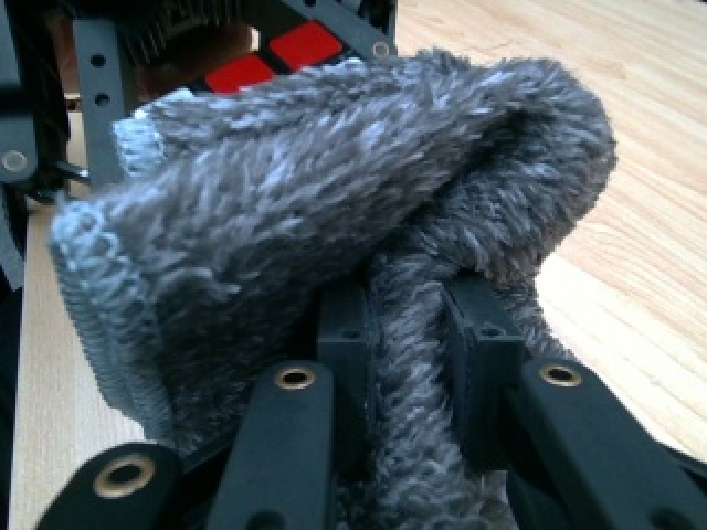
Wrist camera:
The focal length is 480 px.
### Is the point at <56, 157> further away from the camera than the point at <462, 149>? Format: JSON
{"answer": true}

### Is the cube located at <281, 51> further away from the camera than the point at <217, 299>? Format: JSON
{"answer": true}

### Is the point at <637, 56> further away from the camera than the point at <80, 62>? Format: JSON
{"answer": true}

